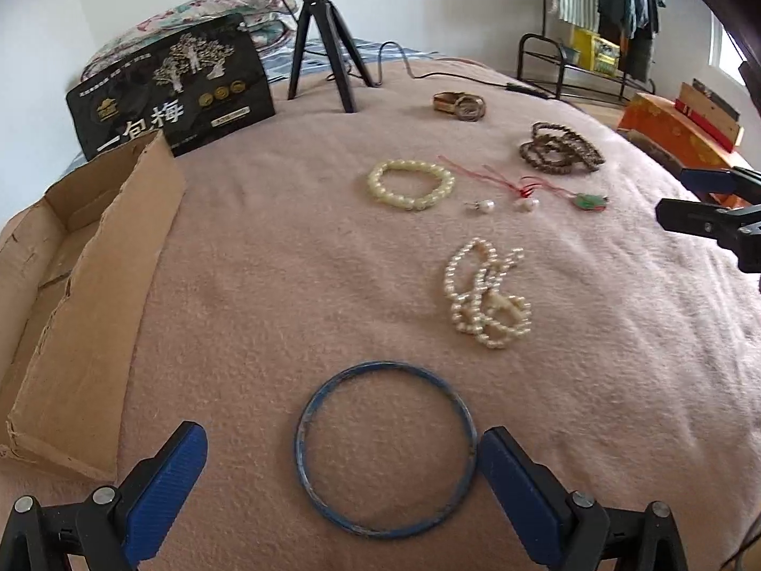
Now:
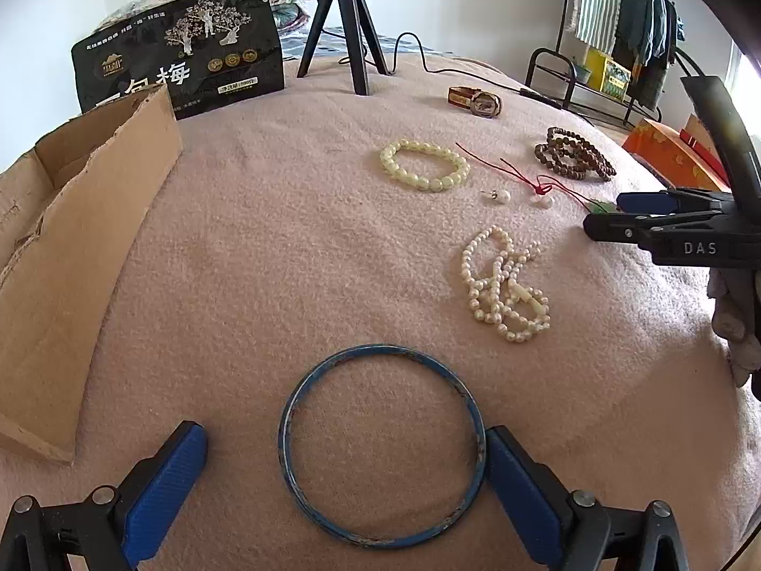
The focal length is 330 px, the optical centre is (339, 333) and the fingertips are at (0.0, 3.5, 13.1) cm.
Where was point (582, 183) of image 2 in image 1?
[568, 177]
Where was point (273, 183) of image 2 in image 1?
[270, 218]
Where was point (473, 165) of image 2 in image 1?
[457, 177]
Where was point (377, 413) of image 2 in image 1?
[368, 422]
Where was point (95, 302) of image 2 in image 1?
[123, 343]
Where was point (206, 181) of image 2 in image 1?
[210, 221]
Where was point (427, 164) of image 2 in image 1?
[412, 182]
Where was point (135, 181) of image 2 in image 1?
[146, 229]
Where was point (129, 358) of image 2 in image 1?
[158, 389]
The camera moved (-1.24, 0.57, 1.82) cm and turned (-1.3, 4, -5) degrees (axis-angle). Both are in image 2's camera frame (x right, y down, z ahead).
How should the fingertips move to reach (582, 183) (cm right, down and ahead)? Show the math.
In image 1: (568, 177)
Lens distortion: too large to triangulate
Estimated depth ≈ 19.6 cm
Right of the camera ≈ 20.1 cm
Down from the camera ≈ -12.4 cm
Offset = (right, down, depth) − fingertips = (20.1, -12.4, 19.6) − (0.0, 3.5, 13.1) = (20.1, -15.9, 6.5) cm
Between the fingers? no
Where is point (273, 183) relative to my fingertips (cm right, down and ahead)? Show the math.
In image 1: (270, 218)
Lens distortion: too large to triangulate
Estimated depth ≈ 17.9 cm
Right of the camera ≈ -3.9 cm
Down from the camera ≈ -8.9 cm
Offset = (right, down, depth) − fingertips = (-3.9, -8.9, 17.9) − (0.0, 3.5, 13.1) = (-3.9, -12.4, 4.8) cm
Between the fingers? no
